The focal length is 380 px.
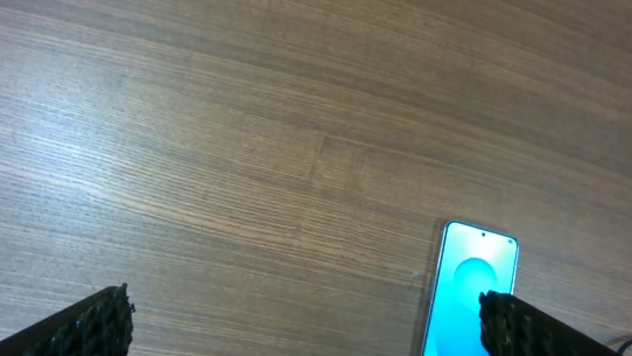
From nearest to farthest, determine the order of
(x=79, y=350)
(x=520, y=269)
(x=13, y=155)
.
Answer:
1. (x=79, y=350)
2. (x=13, y=155)
3. (x=520, y=269)

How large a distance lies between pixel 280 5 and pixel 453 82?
17.3cm

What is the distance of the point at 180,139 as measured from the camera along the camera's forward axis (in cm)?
29.7

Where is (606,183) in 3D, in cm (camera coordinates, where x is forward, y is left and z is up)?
(36.9, -28.6, -0.6)

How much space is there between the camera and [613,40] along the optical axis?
39.8 cm

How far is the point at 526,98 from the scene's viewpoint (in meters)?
0.366

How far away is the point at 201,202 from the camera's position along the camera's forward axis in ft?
0.961

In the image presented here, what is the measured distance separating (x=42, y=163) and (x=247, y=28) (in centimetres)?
19.1

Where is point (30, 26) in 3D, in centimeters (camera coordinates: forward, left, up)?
(28.9, 22.1, 11.8)

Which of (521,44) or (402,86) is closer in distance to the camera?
(402,86)

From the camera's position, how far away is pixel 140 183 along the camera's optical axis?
11.27 inches

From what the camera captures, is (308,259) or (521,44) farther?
(521,44)

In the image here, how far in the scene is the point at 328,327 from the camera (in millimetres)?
297

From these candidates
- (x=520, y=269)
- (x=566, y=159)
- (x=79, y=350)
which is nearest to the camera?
(x=79, y=350)

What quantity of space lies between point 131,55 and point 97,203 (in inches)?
4.72

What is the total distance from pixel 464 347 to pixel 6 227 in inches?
14.14

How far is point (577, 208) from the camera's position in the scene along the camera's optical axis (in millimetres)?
358

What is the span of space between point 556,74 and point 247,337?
0.381 meters

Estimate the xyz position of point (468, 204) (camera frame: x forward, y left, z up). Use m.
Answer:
(0.336, -0.135, -0.024)

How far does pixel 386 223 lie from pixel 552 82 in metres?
0.228

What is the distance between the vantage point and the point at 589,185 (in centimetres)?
36.4

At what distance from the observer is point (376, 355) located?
0.987 feet
